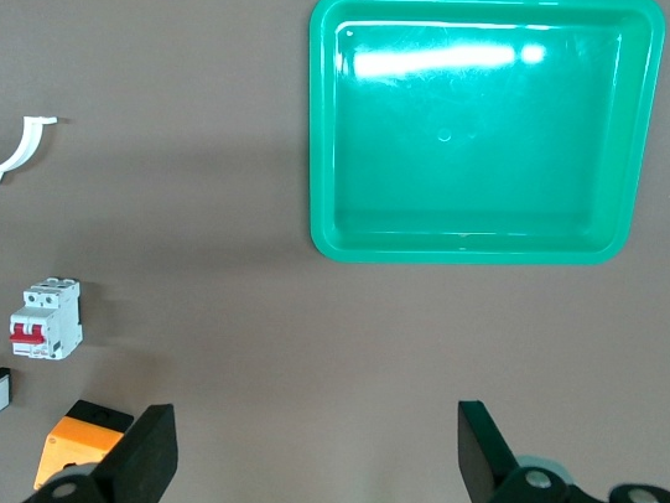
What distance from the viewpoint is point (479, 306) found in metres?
0.54

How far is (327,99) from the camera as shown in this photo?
1.516ft

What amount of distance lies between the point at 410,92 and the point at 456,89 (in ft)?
0.15

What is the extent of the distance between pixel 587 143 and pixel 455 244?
171 millimetres

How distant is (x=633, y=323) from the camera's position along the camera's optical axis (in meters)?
0.54

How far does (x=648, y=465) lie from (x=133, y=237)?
0.69 metres

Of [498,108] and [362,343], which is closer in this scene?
[498,108]

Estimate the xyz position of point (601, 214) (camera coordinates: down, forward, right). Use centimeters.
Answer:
(-3.9, 50.0, 28.4)

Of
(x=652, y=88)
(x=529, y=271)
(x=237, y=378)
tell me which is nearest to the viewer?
(x=652, y=88)

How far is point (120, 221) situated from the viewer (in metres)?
0.52

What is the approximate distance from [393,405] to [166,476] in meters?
0.47

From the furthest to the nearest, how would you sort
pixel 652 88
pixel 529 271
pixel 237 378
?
pixel 237 378 > pixel 529 271 > pixel 652 88

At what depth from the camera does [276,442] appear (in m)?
0.60

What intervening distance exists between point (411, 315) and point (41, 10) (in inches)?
19.16

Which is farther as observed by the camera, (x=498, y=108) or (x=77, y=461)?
(x=77, y=461)

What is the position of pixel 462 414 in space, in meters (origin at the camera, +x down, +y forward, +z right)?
(0.048, 0.142, 0.038)

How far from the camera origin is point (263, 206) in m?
0.51

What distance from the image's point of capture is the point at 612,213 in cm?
49.0

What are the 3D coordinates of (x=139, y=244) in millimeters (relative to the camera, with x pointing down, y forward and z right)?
(-8, 528, -213)

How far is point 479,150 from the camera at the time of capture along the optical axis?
0.49 metres

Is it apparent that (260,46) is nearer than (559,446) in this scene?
Yes

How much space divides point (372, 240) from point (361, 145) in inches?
3.97

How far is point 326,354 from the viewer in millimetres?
563
